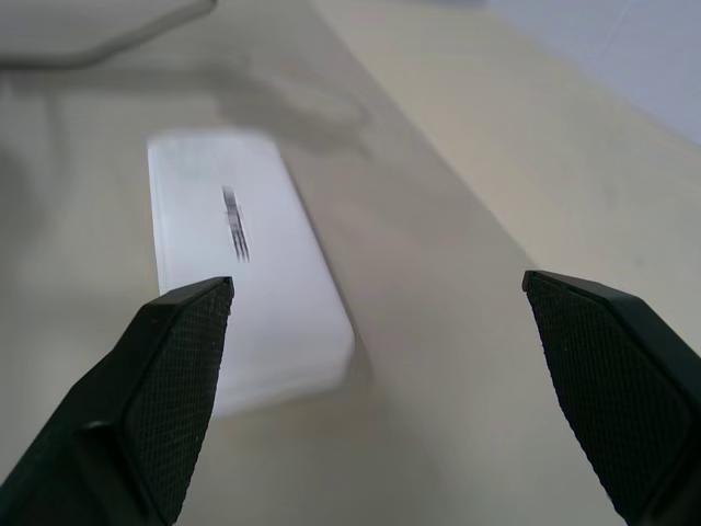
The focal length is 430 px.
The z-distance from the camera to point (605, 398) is 3 inches.
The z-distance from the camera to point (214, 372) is 4 inches.
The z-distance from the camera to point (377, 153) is 13 inches.
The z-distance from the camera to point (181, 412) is 3 inches.
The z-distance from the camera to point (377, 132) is 14 inches.
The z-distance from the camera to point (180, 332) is 3 inches.
